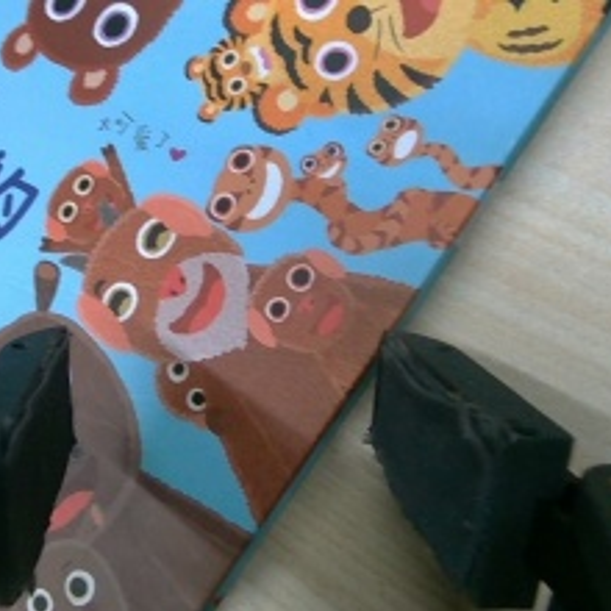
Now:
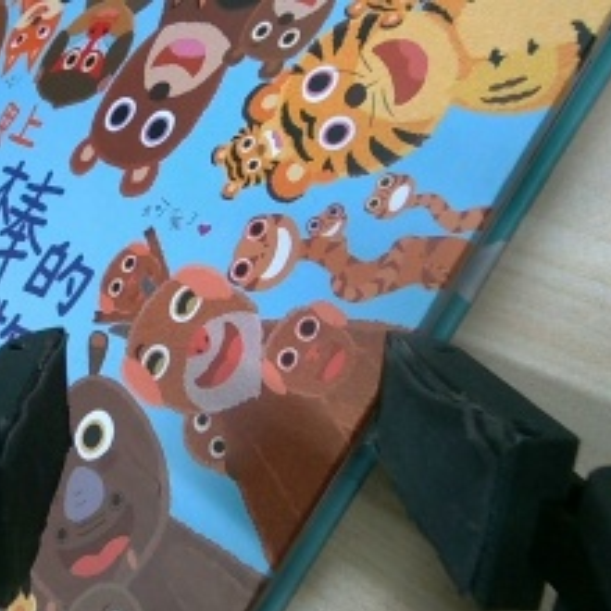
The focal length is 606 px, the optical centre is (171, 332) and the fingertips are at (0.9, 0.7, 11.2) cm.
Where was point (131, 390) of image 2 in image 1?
[91, 331]
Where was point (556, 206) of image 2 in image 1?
[554, 149]
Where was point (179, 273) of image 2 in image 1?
[147, 202]
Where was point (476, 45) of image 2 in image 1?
out of view
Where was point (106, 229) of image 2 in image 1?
[53, 141]
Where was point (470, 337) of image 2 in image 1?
[455, 284]
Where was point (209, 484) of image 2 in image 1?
[187, 438]
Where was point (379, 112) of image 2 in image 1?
[385, 43]
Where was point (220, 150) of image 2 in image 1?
[196, 62]
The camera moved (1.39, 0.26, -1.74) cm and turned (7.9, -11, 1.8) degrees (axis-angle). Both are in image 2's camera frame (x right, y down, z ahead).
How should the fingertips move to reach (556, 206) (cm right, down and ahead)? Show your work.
Same point in image 1: (554, 149)
Lens distortion: small
Corrected for the turn = (554, 149) rotated by (-7.9, 11, -1.8) degrees = (717, 201)
Disparity in x = 717 - 556 = 161 px
Pixels from centre = 717 - 171 = 546 px
Depth = (focal length · move right - pixels from centre · move ahead) / disparity = (606 · 1.39 - 546 · (-1.74)) / 161 = (842.34 - (-950.04)) / 161 = 1792.38 / 161 = 11.1 cm
Right of the camera = (x - centre x) · depth / focal length = (556 - 171) · 11.1 / 606 = 7.1 cm
Down from the camera = (y - centre y) · depth / focal length = (206 - 332) · 11.1 / 606 = -2.3 cm
Offset = (right, down, depth) - fingertips = (7.1, -2.3, 11.1) - (0.9, 0.7, 11.2) = (6.2, -3.0, -0.1) cm
Is that point where the fingertips would close? no
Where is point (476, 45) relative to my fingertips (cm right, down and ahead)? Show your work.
Same point in image 1: out of view, so can't triangulate
Estimated depth ≈ 10.9 cm
Right of the camera = (x - centre x) · depth / focal length = (476 - 171) · 10.9 / 606 = 5.5 cm
Down from the camera = (y - centre y) · depth / focal length = (45 - 332) · 10.9 / 606 = -5.2 cm
Offset = (right, down, depth) - fingertips = (5.5, -5.2, 10.9) - (0.9, 0.7, 11.2) = (4.6, -5.9, -0.3) cm
Is that point where the fingertips would close? no
